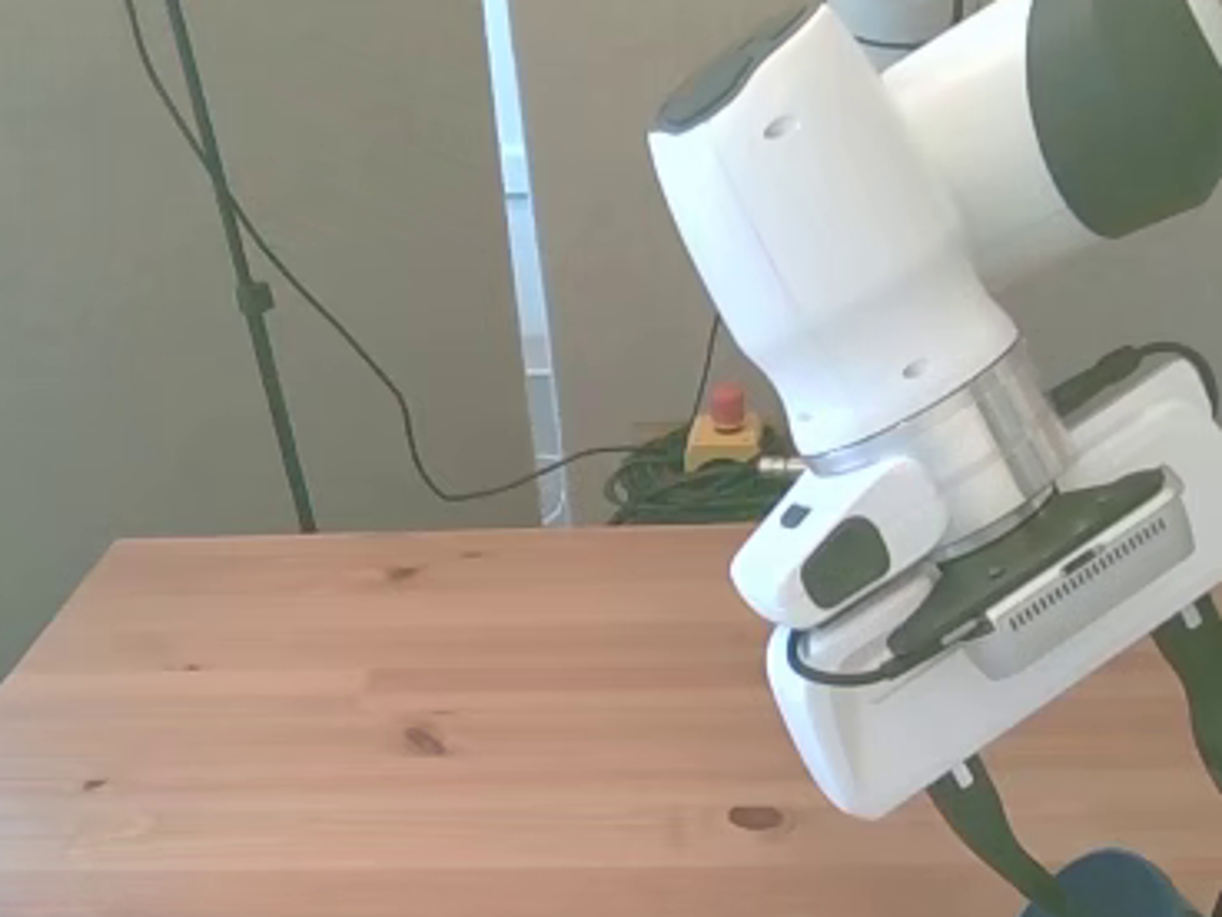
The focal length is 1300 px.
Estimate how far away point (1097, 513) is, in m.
0.475
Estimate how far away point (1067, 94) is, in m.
0.432
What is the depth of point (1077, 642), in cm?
47.9
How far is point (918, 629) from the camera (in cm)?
46.7
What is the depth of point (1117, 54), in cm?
42.1
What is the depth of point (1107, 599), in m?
0.479
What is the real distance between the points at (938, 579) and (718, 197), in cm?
15.1
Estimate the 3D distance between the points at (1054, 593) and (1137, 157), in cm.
15.0
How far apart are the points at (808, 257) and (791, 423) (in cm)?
6.7
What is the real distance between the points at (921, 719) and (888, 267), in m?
0.160
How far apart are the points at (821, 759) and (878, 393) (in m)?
0.129
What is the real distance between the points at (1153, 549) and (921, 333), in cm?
13.0
